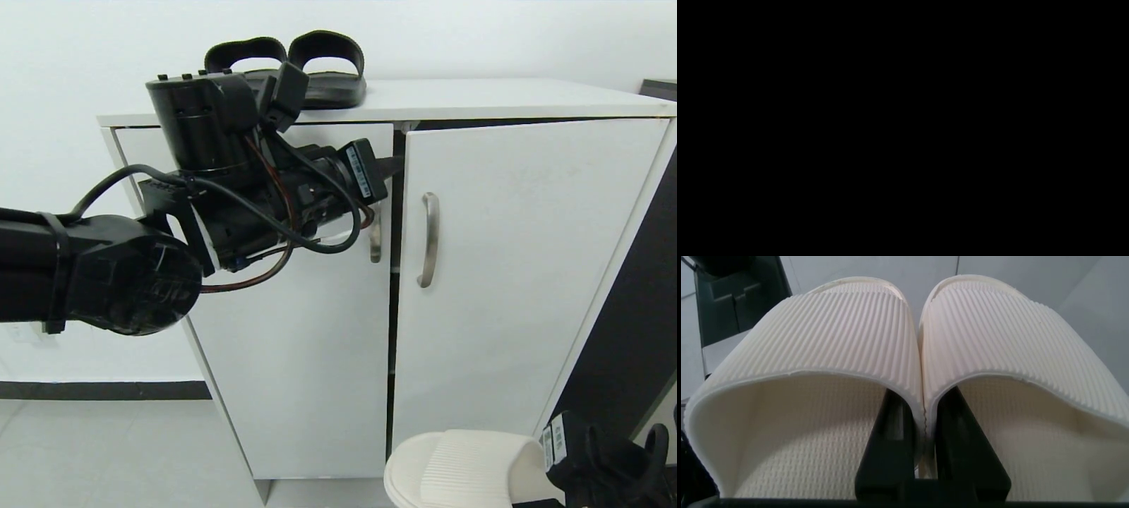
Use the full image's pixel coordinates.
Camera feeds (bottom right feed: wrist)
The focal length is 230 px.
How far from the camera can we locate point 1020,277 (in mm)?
350
